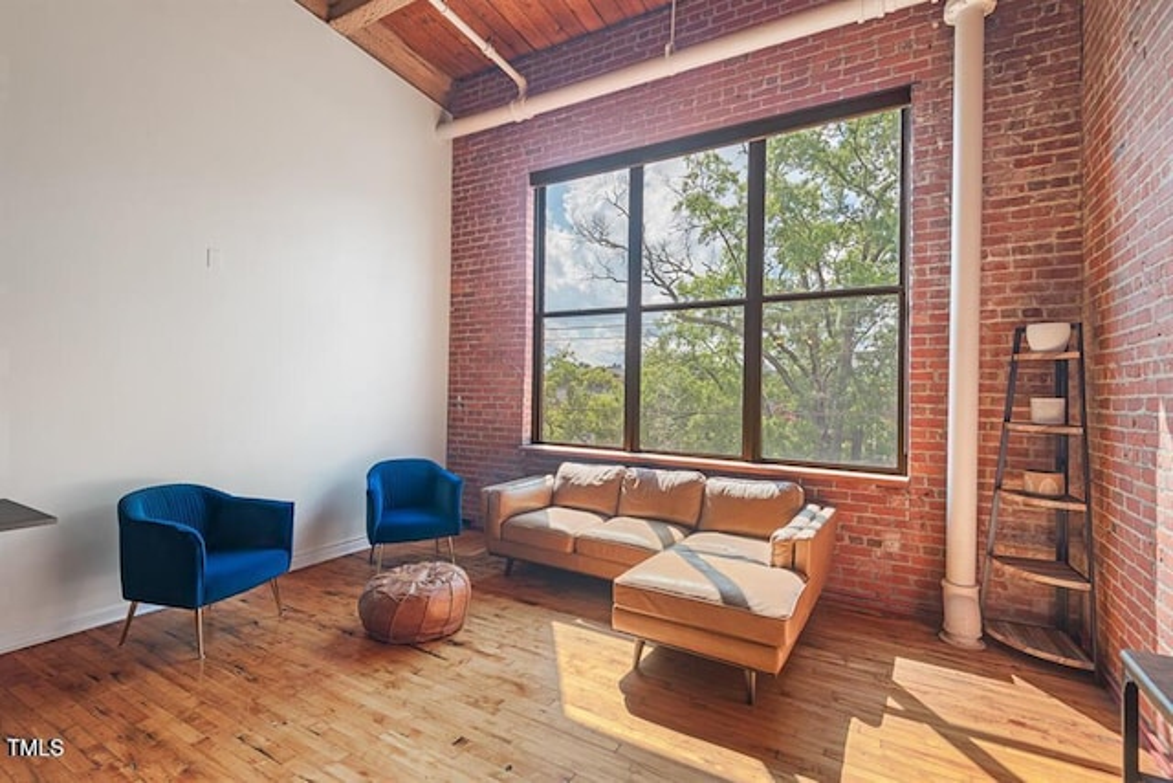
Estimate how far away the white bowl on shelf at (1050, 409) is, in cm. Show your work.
Edges: (1029, 410), (1066, 410)
Real size ≈ 18.3 cm
Size in the image = 1066 - 1029 = 37 px
Focal length ≈ 540 px
Distance = focal length * real size / size in the image = 540 * 18.3 / 37 = 267.1 cm
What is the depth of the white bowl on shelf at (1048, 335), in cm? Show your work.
Edges: (1024, 335), (1070, 335)
Real size ≈ 22.7 cm
Size in the image = 1070 - 1024 = 46 px
Distance = focal length * real size / size in the image = 540 * 22.7 / 46 = 266.5 cm
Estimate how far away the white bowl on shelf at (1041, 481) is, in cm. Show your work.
Edges: (1022, 483), (1065, 485)
Real size ≈ 21.4 cm
Size in the image = sqrt((1065 - 1022)^2 + (485 - 483)^2) = 43 px
Distance = focal length * real size / size in the image = 540 * 21.4 / 43 = 268.7 cm
